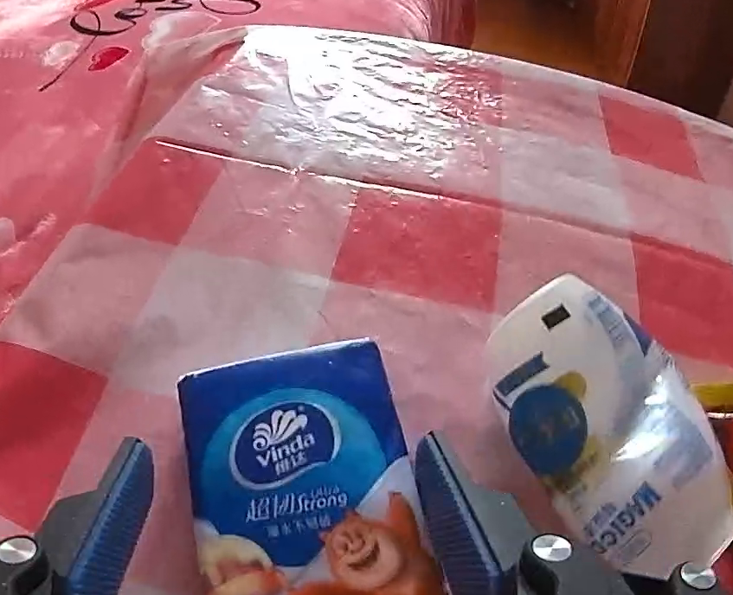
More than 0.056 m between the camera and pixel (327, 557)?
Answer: Yes.
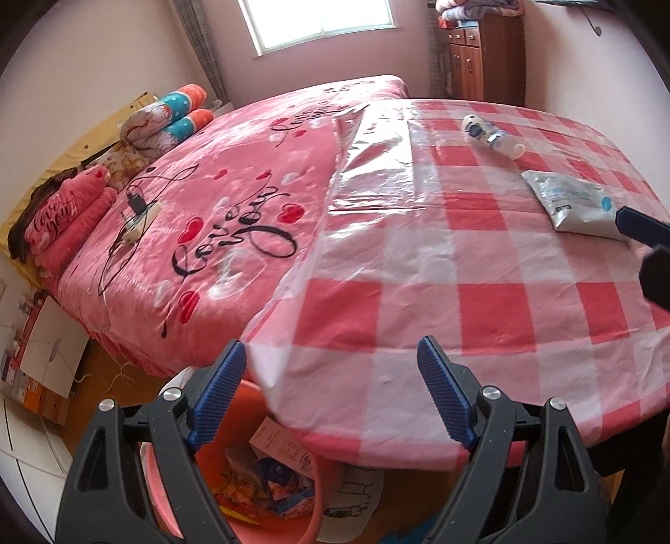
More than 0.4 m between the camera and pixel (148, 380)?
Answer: Yes.
